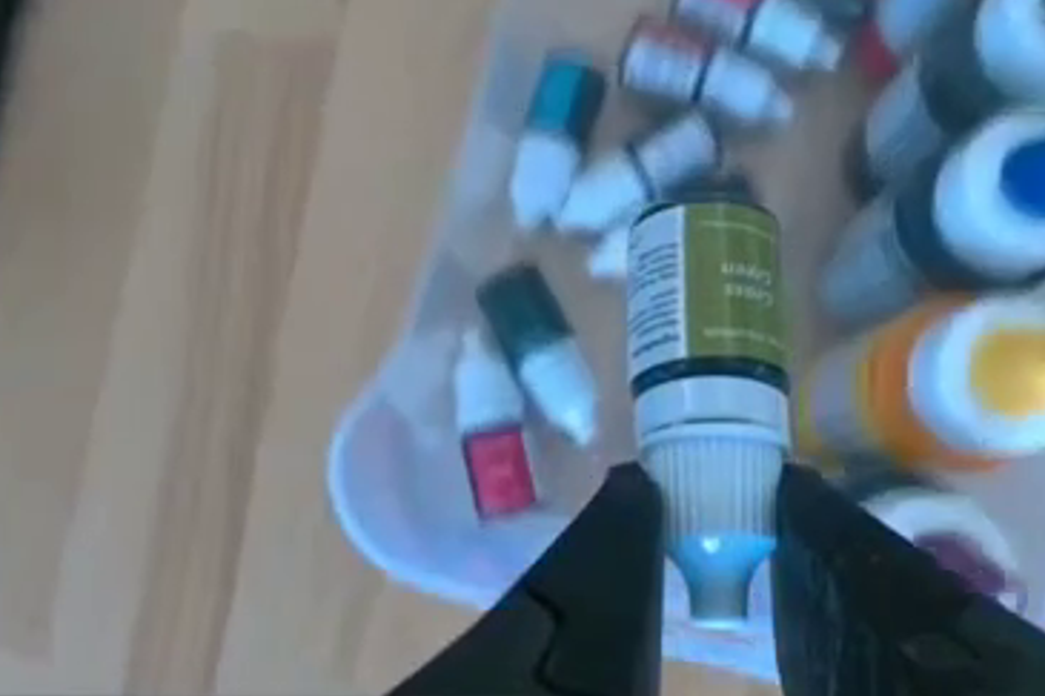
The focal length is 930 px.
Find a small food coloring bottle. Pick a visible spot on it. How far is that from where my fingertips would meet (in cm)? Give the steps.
Where the fingertips would meet: at (701, 513), depth ≈ 10.9 cm
Small food coloring bottle: at (705, 327), depth ≈ 10.3 cm
Ahead = object depth − fingertip depth = 10.3 − 10.9 = -0.6 cm
Right of the fingertips ≈ 0.0 cm
Down from the fingertips ≈ -2.2 cm
Distance = √(ahead² + right² + down²) = √((-0.6)² + 0.0² + (-2.2)²) = 2.3 cm
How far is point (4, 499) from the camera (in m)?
0.252
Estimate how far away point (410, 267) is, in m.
0.263
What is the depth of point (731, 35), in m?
0.258
